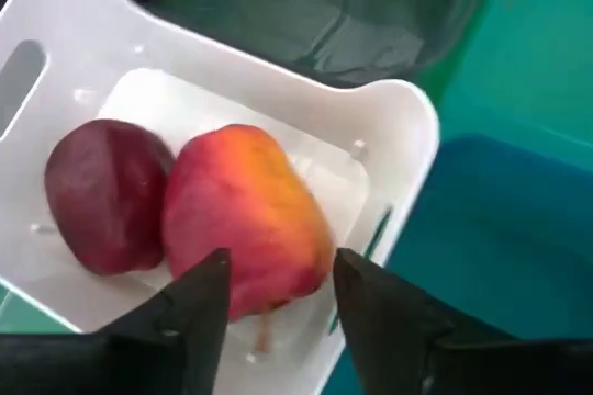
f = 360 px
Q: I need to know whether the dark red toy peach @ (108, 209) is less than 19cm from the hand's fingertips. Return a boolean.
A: True
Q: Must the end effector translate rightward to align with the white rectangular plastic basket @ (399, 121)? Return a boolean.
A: True
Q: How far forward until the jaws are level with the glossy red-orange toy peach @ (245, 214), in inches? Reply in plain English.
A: The remaining forward travel before the fingers are even with the glossy red-orange toy peach @ (245, 214) is 1.1in.
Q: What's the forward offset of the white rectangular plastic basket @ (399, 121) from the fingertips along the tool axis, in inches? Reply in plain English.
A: The forward offset of the white rectangular plastic basket @ (399, 121) from the gripper's fingertips along the gripper's axis is 1.8in.
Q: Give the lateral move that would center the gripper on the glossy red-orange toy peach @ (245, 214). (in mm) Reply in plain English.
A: Laterally, the glossy red-orange toy peach @ (245, 214) lies away from the gripper tips by 13mm to the left.
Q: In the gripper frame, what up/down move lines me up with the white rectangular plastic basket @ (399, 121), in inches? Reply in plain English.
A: The TCP, moving up or down in the gripper frame to center on the white rectangular plastic basket @ (399, 121), needs to go 1.5in up.
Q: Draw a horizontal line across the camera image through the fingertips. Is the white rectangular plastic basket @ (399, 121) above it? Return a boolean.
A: True.
